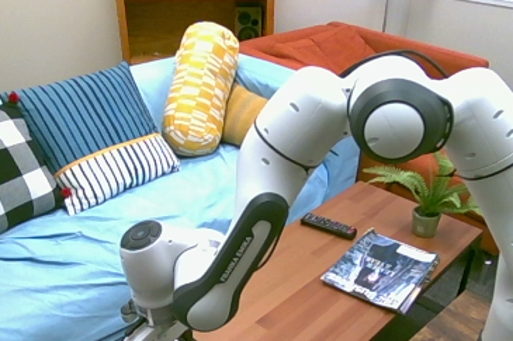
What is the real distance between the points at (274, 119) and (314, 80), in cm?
7.2
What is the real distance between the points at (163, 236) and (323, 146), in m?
0.286
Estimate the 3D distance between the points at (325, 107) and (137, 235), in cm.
35.4
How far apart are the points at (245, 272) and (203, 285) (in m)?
0.064
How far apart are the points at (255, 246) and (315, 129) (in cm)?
18.1
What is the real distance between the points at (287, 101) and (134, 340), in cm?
47.4
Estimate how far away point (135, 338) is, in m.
0.941
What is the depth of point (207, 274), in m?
0.812
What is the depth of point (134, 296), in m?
0.928
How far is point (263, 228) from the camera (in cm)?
77.7
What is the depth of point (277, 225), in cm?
78.0
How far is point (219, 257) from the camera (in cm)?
79.7
